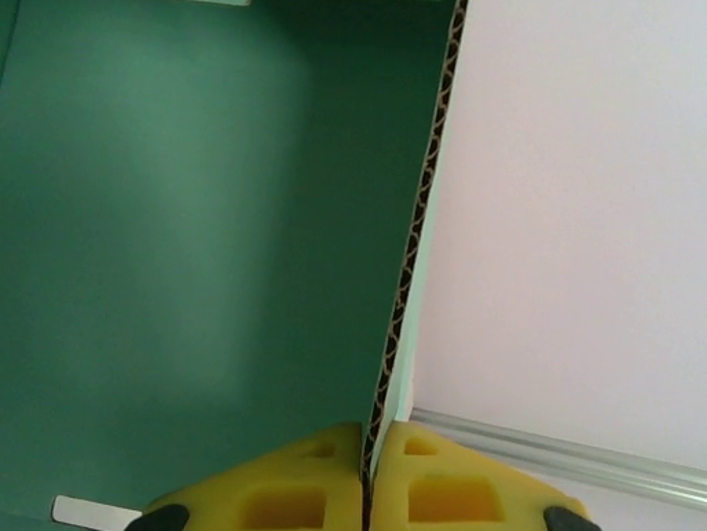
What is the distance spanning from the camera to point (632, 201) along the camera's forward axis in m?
0.526

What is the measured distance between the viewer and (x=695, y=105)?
464mm

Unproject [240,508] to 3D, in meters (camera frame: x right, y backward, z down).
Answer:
(-0.014, -0.068, 0.030)

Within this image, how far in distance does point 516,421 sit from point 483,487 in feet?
2.324

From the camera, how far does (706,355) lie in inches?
22.74

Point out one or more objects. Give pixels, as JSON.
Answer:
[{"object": "box wall", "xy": [427, 186]}]

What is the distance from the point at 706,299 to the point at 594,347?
12.7 centimetres

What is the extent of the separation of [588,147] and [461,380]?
0.348 m

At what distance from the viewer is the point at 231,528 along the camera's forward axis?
0.062 m

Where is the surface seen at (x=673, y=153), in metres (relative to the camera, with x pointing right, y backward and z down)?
(0.297, -0.490, -0.104)

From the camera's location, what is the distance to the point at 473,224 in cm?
60.2

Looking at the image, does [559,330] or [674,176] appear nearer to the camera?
[674,176]

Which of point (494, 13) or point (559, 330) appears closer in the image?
point (494, 13)

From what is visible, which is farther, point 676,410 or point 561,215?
point 676,410

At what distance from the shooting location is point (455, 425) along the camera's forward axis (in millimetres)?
752

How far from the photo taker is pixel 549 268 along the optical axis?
596 mm

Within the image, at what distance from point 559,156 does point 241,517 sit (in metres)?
0.531

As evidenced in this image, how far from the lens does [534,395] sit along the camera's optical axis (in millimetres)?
692
